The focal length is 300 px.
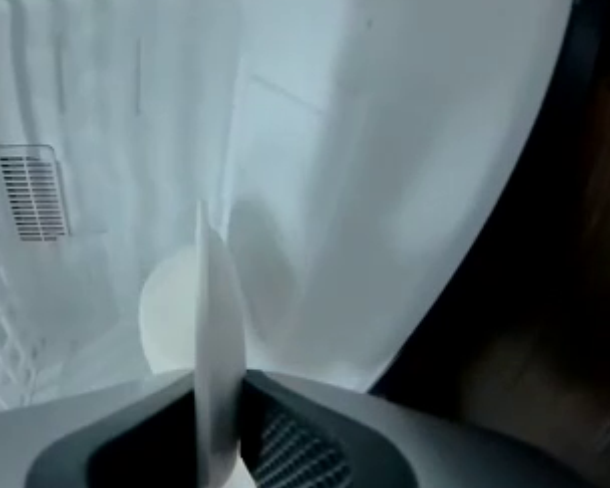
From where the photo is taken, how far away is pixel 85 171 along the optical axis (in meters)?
0.21

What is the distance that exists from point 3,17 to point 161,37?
0.12 metres

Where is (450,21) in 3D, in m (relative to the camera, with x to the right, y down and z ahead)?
(0.037, -0.051, 0.060)

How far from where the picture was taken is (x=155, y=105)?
0.20m

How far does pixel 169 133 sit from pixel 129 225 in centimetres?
10.0

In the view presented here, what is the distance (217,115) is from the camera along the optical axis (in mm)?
219

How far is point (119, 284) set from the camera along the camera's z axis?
286 mm

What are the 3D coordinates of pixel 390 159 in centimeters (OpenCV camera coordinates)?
(2.5, -2.4, 8.6)

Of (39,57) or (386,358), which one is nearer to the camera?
(386,358)

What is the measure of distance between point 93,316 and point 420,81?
1.246 feet

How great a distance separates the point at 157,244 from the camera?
0.901 ft

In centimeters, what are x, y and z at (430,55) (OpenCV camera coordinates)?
(3.3, -4.5, 6.7)

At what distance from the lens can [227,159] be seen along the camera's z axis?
0.24 m

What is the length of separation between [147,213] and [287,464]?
23.8 centimetres

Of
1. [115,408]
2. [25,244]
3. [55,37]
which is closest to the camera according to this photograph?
[115,408]

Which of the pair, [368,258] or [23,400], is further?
[23,400]

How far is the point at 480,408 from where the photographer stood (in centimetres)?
11.6

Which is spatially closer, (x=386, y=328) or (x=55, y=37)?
(x=386, y=328)

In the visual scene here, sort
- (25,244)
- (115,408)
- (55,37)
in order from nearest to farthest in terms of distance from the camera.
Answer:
(115,408) < (55,37) < (25,244)

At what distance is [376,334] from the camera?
0.325ft

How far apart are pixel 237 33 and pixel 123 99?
99 mm

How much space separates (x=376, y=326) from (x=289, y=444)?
45 mm

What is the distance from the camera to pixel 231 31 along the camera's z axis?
181 mm
